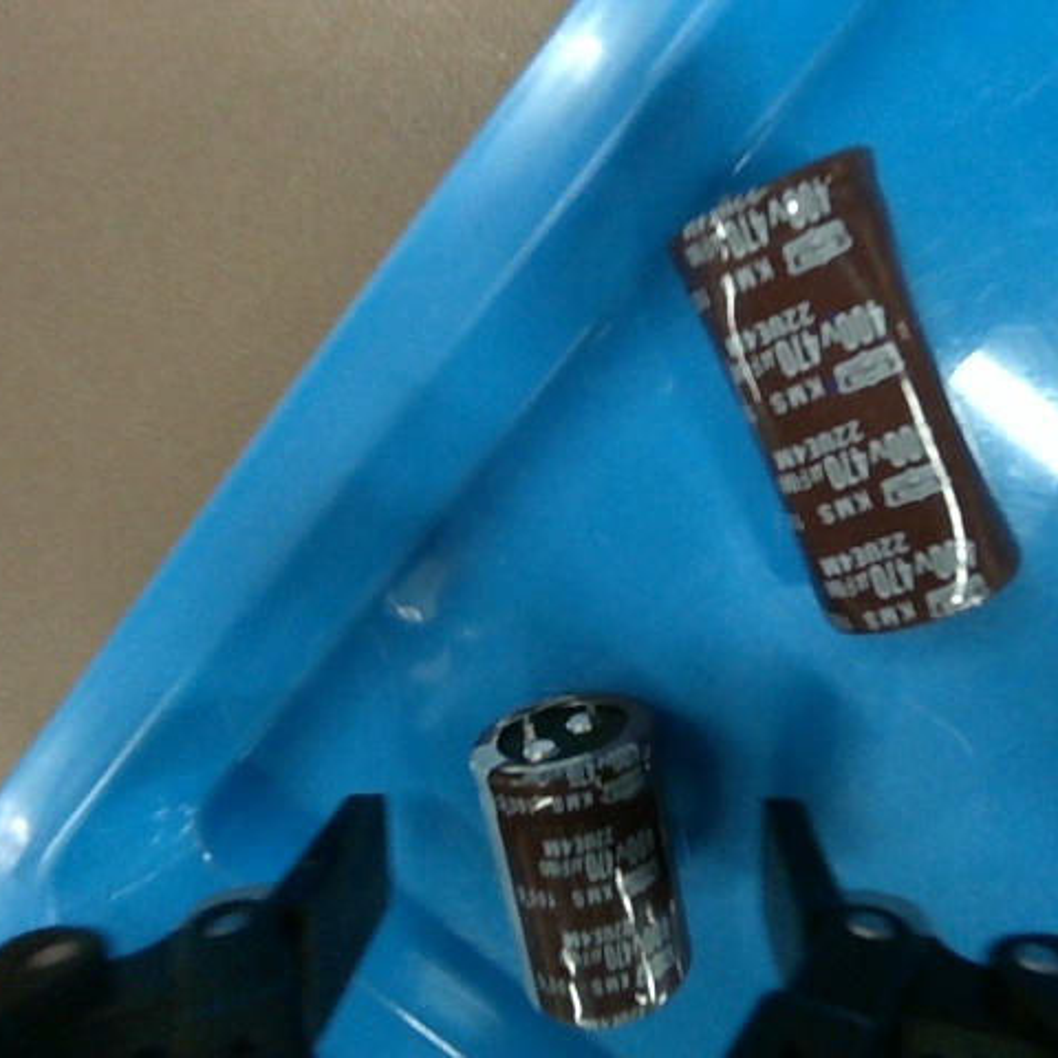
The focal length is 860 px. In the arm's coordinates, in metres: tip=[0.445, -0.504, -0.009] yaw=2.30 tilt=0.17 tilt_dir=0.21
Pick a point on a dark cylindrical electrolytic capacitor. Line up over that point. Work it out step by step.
Dark cylindrical electrolytic capacitor: at (563, 770)
Where the gripper would land: (572, 861)
Offset right in the image ~ 0.004 m
Offset up in the image ~ 0.035 m
Image right, in the arm's axes = (cos(yaw), sin(yaw)) = (cos(2.30), sin(2.30)) = (-0.666, 0.746)
Image up, in the arm's axes = (-sin(yaw), cos(yaw)) = (-0.746, -0.666)
Move = offset right * image right + offset up * image up = 0.004 * (-0.666, 0.746) + 0.035 * (-0.746, -0.666) = (-0.029, -0.020) m
Target = tip + move = (0.445, -0.504) + (-0.029, -0.020) = (0.416, -0.524) m
Length of the move = sqrt((-0.029)**2 + (-0.020)**2) = 0.035 m
Lined up to begin with (within 0.02 m)? 0.035 >= 0.02, so no
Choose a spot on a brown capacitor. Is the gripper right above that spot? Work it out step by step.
Brown capacitor: at (792, 276)
Where the gripper would land: (572, 861)
Offset right in the image ~ 0.036 m
Offset up in the image ~ 0.105 m
Image right, in the arm's axes = (cos(yaw), sin(yaw)) = (cos(2.30), sin(2.30)) = (-0.666, 0.746)
Image up, in the arm's axes = (-sin(yaw), cos(yaw)) = (-0.746, -0.666)
Move = offset right * image right + offset up * image up = 0.036 * (-0.666, 0.746) + 0.105 * (-0.746, -0.666) = (-0.102, -0.043) m
Target = tip + move = (0.445, -0.504) + (-0.102, -0.043) = (0.343, -0.547) m
Length of the move = sqrt((-0.102)**2 + (-0.043)**2) = 0.111 m
Lined up (within 0.02 m)? 0.111 >= 0.02, so no
